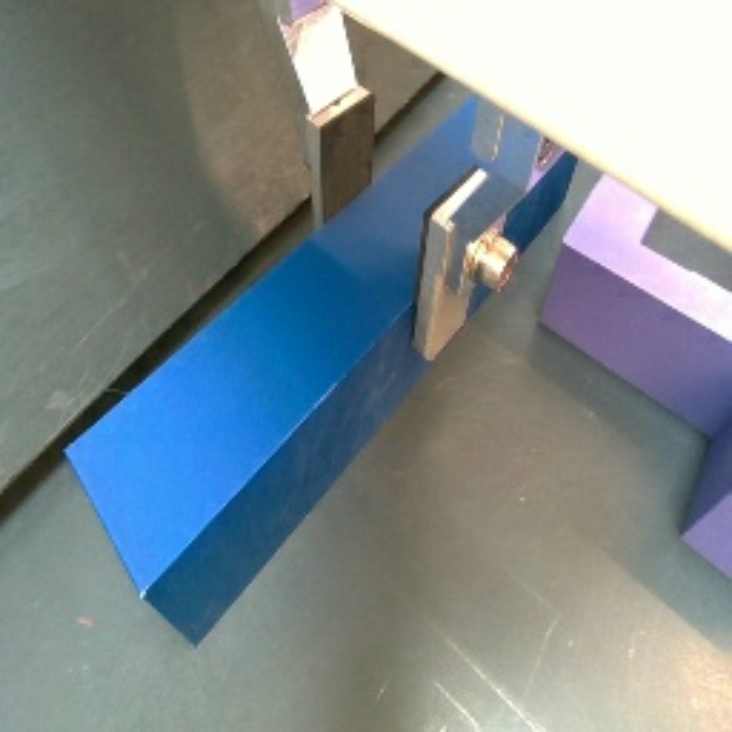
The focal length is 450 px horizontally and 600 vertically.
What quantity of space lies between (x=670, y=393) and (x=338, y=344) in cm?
11.1

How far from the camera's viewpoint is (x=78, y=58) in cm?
14.6

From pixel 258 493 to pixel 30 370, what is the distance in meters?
0.078

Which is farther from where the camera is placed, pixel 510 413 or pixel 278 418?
pixel 510 413

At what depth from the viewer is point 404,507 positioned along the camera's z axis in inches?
5.42

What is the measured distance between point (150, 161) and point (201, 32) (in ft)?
0.148

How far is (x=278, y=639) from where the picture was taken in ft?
0.397

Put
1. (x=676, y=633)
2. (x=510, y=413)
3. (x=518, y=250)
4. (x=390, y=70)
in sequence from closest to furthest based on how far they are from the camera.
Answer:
(x=676, y=633), (x=510, y=413), (x=518, y=250), (x=390, y=70)

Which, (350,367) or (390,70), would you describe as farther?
(390,70)

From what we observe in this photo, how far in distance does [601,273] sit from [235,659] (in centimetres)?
14.0

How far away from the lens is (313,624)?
123mm

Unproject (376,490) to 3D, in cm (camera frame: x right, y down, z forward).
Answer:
(0.6, 2.9, 14.1)

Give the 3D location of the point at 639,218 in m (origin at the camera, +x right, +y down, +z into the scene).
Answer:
(0.097, -0.039, 0.152)

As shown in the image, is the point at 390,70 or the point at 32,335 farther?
the point at 390,70

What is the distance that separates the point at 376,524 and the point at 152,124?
0.130 metres

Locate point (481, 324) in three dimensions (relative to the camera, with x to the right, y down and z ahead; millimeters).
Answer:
(47, -13, 171)

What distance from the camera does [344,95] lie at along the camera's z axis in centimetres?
15.1

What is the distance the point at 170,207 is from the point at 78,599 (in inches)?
3.94

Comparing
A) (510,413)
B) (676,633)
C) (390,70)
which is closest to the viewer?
(676,633)

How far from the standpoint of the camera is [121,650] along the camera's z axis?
121 millimetres

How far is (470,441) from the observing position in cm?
14.8

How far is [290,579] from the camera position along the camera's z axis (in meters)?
0.129

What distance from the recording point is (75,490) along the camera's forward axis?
143 mm
